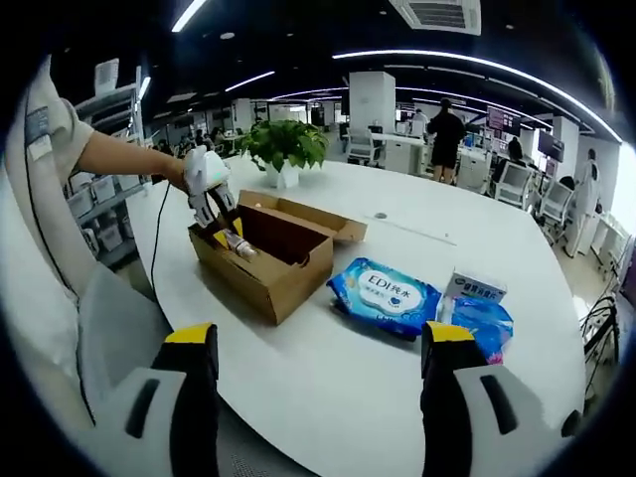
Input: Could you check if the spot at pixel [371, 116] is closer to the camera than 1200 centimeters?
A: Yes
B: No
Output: A
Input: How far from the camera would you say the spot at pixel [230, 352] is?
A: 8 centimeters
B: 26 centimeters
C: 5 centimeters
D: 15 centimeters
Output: B
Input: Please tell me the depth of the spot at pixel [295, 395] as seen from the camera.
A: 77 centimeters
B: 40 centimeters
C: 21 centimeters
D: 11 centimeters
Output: C
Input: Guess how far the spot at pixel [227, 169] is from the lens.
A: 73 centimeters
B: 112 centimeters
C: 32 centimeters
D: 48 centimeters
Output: C
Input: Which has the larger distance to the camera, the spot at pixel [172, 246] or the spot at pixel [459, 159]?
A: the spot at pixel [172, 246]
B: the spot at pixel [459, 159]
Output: B
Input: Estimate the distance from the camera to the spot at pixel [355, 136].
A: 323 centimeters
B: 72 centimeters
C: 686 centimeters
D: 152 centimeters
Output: A
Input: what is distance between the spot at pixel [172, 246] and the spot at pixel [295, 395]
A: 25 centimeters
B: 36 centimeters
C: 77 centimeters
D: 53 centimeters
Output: D
